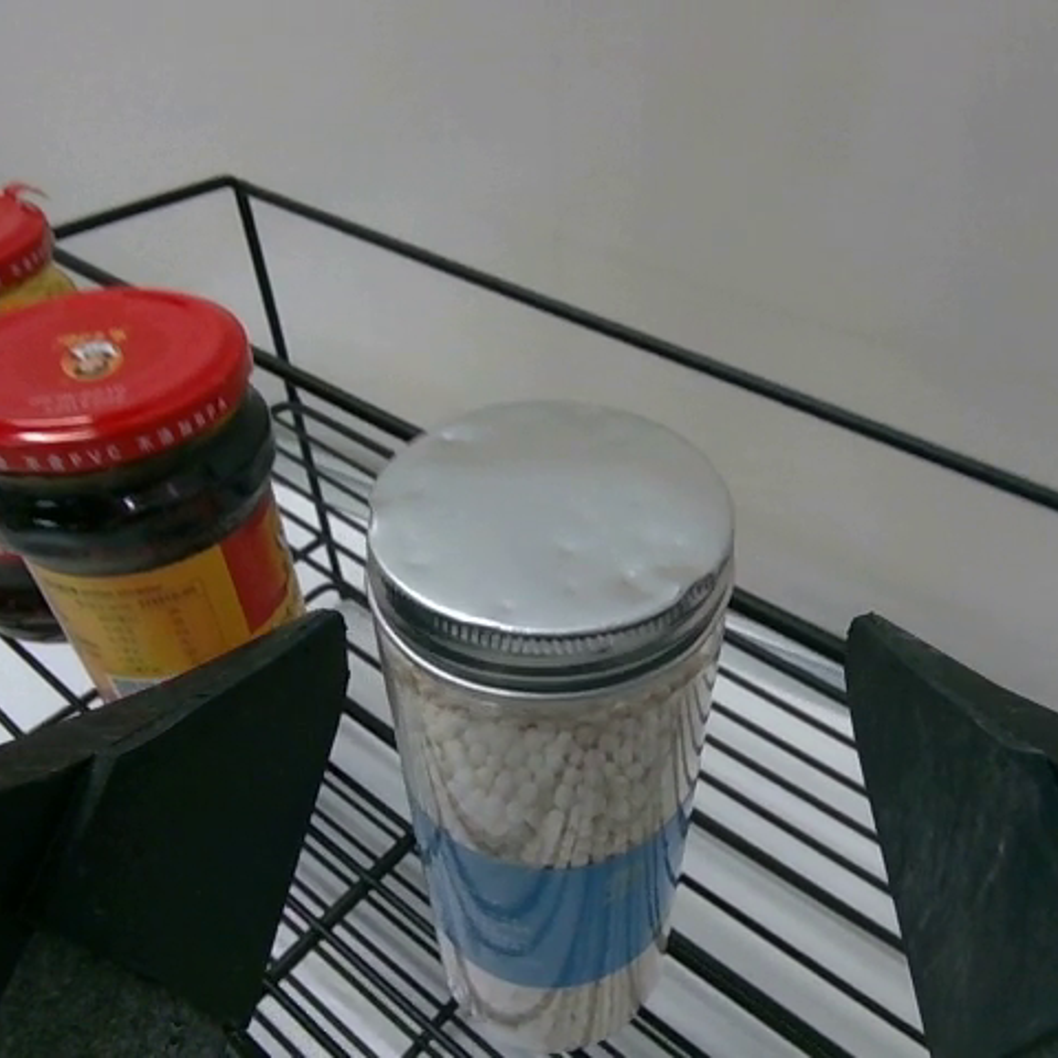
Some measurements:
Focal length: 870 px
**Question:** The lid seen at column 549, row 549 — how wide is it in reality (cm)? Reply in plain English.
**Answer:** The true width of the lid seen at column 549, row 549 is 5.4cm.

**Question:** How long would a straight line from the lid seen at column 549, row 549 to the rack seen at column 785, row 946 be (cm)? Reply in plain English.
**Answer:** The lid seen at column 549, row 549 and the rack seen at column 785, row 946 are 29.6cm apart.

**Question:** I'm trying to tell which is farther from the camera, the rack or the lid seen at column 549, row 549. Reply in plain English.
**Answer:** Of the two, the rack and the lid seen at column 549, row 549, the farther is the rack.

